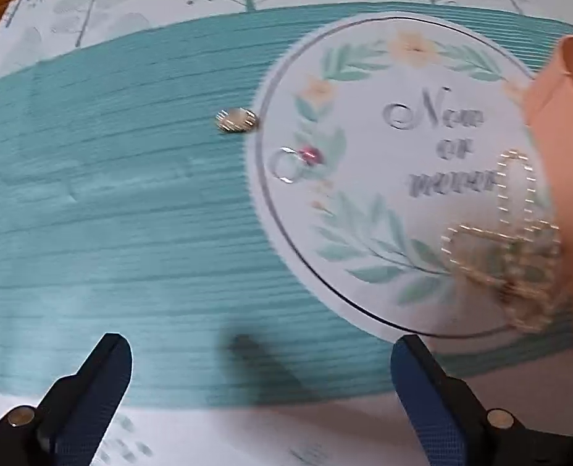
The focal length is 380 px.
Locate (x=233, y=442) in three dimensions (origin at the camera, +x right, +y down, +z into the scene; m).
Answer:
(-0.022, 0.090, 0.145)

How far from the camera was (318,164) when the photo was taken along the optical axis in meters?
0.183

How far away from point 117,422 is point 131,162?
0.435 ft

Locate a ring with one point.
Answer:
(290, 164)

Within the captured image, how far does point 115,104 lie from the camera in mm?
201

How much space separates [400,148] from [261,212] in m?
0.078

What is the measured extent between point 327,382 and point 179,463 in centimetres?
7.6

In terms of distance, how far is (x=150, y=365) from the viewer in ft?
0.513

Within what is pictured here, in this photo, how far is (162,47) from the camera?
0.214 meters

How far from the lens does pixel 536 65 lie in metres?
0.202

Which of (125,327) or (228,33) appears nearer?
(125,327)

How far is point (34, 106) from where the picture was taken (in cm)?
20.8

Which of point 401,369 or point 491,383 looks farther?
point 491,383

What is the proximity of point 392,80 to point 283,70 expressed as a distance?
6.2 centimetres

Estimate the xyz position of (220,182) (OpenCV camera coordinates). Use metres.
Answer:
(-0.032, -0.025, 0.182)

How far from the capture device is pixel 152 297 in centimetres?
16.6

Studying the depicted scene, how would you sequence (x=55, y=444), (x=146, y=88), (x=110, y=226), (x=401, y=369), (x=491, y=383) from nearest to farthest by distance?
(x=55, y=444) < (x=401, y=369) < (x=491, y=383) < (x=110, y=226) < (x=146, y=88)

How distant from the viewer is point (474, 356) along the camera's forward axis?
0.151 meters

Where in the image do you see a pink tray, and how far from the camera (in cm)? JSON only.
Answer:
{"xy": [568, 167], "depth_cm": 15.5}

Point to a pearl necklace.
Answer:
[512,247]
